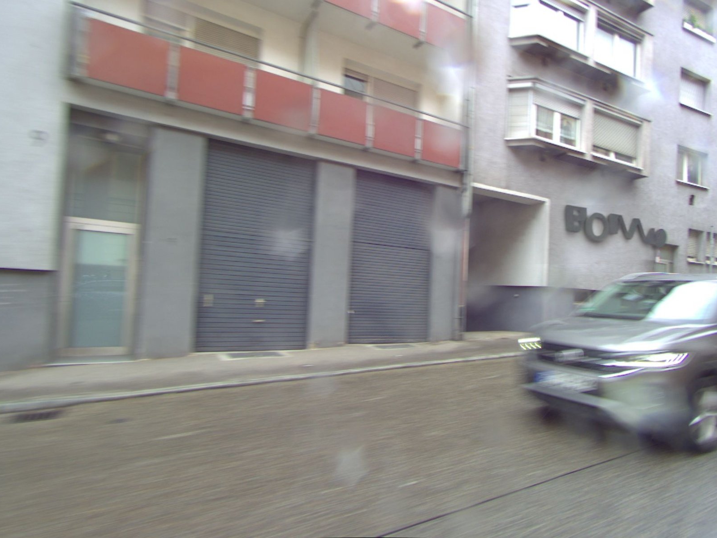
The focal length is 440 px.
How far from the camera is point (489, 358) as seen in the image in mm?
8607

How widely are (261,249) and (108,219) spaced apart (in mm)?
2771

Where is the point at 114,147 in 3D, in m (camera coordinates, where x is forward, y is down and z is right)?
(8.37, -2.17, -4.53)

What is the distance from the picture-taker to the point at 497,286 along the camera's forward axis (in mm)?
14231

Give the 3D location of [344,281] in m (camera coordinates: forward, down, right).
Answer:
(9.77, 0.27, -0.29)

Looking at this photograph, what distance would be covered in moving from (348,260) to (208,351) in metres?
3.47

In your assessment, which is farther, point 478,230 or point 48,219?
point 478,230

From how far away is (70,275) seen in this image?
7.92 metres

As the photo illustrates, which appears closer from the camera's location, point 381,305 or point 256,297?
point 256,297

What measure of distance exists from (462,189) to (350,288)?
398 centimetres

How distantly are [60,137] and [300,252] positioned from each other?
4499mm

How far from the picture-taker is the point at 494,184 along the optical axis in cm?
1183

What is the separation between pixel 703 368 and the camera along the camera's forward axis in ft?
12.5

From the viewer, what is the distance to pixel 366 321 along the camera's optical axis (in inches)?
399

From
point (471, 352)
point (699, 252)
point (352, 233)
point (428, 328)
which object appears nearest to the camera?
point (471, 352)

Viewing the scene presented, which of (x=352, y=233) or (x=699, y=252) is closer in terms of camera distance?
(x=352, y=233)

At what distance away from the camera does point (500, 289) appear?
14.1 metres

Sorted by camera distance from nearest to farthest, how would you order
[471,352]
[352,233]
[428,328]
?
[471,352], [352,233], [428,328]

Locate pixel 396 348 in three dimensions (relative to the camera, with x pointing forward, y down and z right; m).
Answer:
(9.52, 1.64, 0.84)

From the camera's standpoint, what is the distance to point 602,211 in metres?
14.2

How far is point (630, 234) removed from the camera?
15399 mm

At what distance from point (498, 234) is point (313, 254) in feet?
23.7

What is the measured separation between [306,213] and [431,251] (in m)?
3.35
